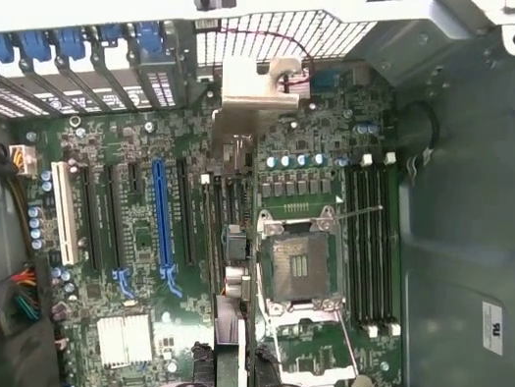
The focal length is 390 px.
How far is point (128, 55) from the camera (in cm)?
21.8
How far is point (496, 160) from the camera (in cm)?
21.3
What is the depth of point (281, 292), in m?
0.341
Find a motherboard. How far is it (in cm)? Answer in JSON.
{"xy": [141, 221], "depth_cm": 33.4}
